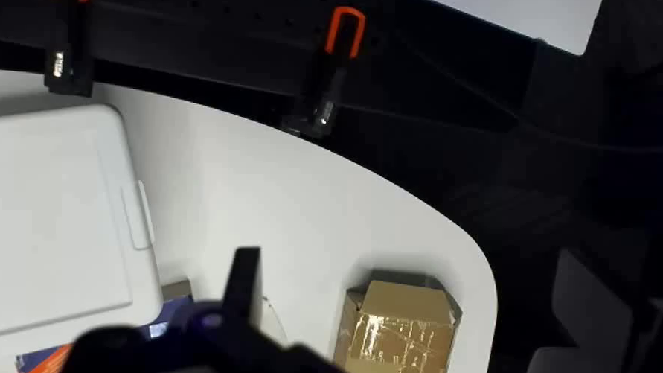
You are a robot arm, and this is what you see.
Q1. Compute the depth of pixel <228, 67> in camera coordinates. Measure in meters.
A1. 0.519

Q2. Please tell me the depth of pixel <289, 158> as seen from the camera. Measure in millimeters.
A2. 634

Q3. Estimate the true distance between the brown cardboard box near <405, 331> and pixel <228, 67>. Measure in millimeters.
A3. 368

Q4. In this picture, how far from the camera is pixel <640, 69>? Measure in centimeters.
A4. 178.6

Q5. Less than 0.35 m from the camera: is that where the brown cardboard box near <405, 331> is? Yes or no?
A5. No

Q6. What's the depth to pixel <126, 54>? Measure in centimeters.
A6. 49.2

